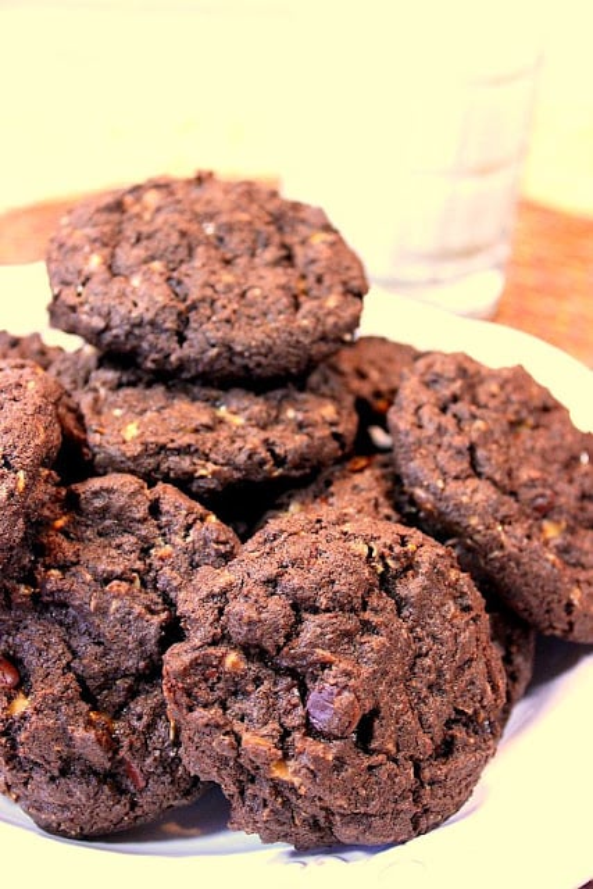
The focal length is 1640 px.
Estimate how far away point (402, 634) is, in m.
0.34
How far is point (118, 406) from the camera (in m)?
0.39
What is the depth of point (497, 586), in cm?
37.7
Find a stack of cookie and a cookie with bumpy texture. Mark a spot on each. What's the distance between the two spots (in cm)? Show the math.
Stack of cookie: pixel (209, 335), depth ~ 38.5 cm
Cookie with bumpy texture: pixel (336, 681), depth ~ 32.9 cm
Offset in the image plane ~ 7.9 cm
Depth offset = 38.5 - 32.9 = 5.6 cm
Straight-line distance = sqrt(offset in the image plane**2 + depth offset**2) = sqrt(7.9**2 + 5.6**2) = 9.7 cm
